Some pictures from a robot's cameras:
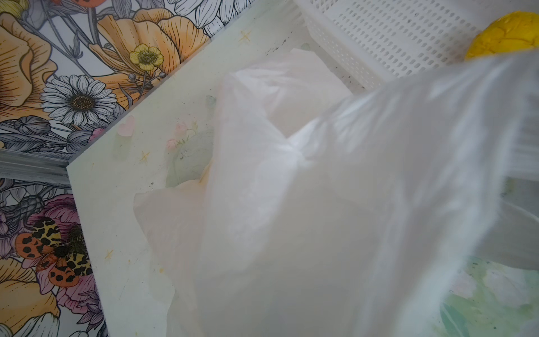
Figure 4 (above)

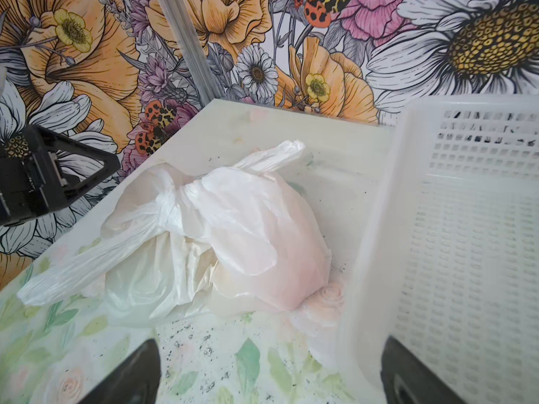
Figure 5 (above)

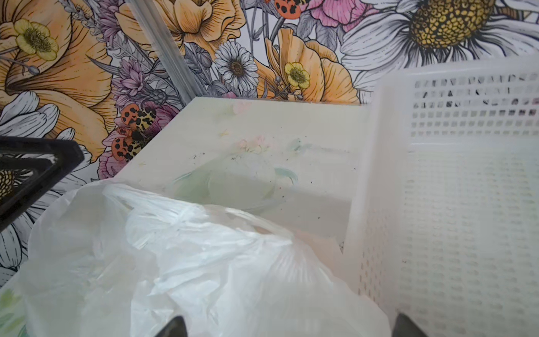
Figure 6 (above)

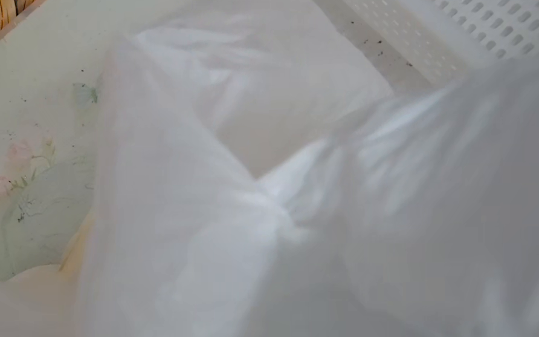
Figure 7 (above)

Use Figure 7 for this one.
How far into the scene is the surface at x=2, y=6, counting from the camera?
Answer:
approx. 432 millimeters
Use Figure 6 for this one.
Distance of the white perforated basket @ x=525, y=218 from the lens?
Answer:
approx. 266 millimeters
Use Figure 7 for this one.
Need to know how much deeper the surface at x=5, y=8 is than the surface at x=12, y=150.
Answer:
approx. 60 millimeters
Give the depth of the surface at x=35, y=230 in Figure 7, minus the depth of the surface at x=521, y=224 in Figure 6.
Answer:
84 millimeters
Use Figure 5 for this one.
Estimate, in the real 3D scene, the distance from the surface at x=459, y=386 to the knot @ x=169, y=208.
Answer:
approx. 337 millimeters
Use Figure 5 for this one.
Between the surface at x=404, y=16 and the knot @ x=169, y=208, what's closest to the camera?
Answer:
the knot @ x=169, y=208
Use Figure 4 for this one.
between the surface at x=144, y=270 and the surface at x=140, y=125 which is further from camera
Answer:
the surface at x=140, y=125
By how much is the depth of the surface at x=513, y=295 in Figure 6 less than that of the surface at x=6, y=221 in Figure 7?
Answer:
127 millimeters
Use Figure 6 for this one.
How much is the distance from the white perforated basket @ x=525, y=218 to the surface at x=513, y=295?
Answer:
approx. 91 millimeters
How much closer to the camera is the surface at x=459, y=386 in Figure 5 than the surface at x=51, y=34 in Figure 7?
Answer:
192 millimeters
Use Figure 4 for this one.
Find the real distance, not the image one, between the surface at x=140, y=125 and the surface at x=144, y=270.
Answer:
approx. 290 millimeters
